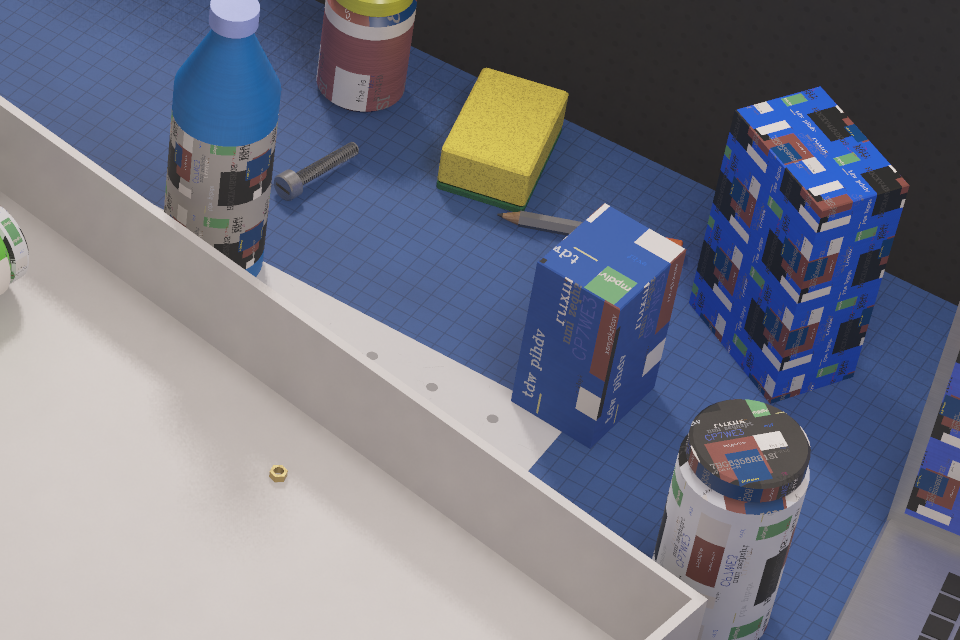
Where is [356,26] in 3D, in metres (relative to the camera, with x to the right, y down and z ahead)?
(-0.082, -0.195, 2.112)

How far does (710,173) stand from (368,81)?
286 mm

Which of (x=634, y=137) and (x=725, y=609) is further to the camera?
(x=634, y=137)

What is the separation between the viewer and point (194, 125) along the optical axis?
1935 millimetres

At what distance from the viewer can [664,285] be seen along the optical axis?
192.9 cm

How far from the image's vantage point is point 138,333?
1.986 meters

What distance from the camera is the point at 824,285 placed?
1.955m

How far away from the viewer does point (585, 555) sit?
183.5 centimetres

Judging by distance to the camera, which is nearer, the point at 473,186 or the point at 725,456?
the point at 725,456

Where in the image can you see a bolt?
(295,181)

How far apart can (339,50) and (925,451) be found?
501 mm

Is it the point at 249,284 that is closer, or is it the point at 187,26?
the point at 249,284

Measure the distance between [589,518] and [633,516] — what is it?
4.45 inches

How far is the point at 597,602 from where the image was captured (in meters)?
1.849

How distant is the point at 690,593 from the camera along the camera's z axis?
179.1 cm

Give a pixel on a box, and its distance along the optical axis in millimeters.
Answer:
(796, 243), 1936 millimeters

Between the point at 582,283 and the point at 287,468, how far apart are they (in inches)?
8.31

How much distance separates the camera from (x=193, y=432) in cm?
193.1

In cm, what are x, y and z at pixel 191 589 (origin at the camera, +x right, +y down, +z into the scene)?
(-16.7, 15.6, 184.1)
